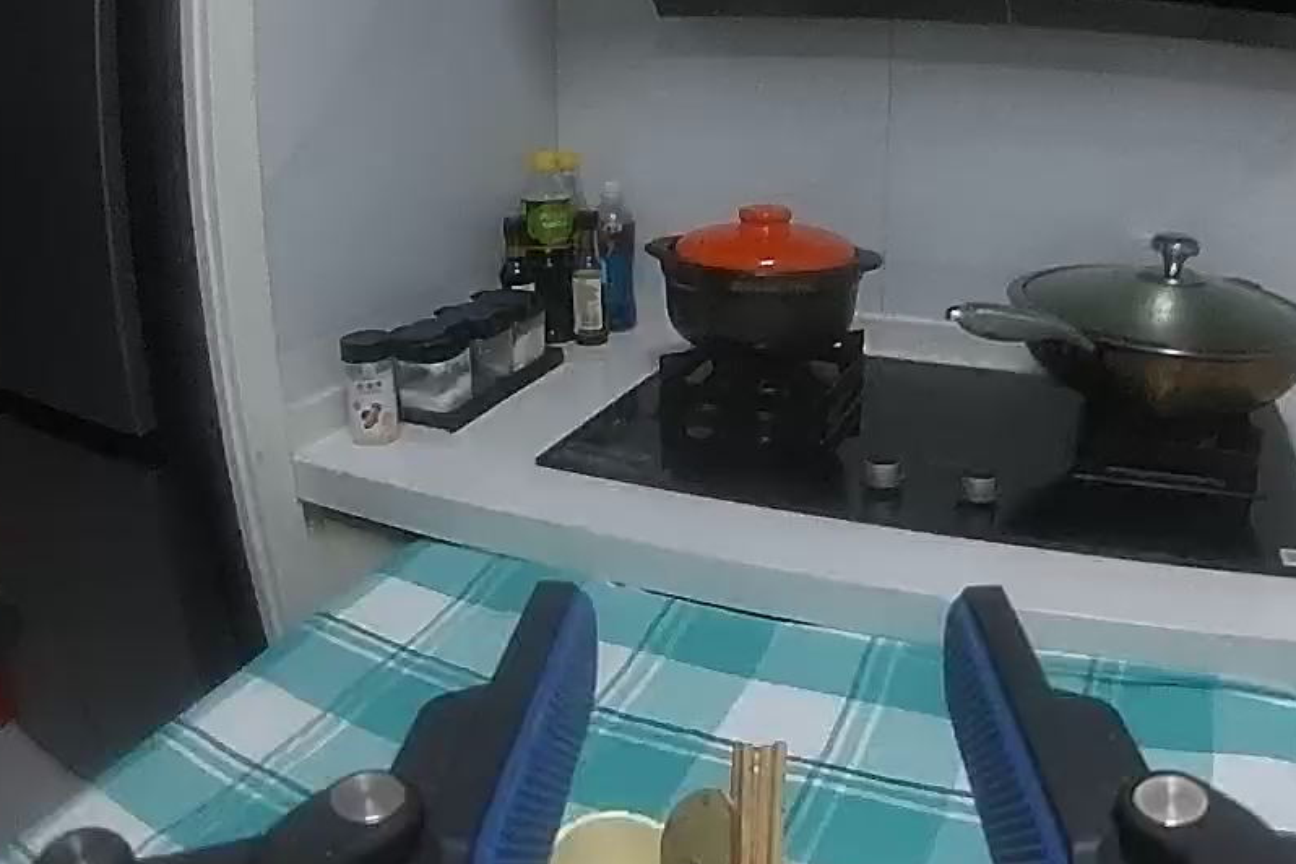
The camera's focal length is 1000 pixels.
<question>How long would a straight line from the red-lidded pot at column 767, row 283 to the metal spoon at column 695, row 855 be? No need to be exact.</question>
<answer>About 64 cm.</answer>
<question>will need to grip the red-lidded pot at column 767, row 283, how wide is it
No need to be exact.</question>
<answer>About 20 cm.</answer>
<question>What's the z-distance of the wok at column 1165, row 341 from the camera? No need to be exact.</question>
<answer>About 81 cm.</answer>
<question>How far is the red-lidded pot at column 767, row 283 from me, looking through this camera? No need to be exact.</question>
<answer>About 97 cm.</answer>
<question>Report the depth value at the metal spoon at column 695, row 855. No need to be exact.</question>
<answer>About 39 cm.</answer>
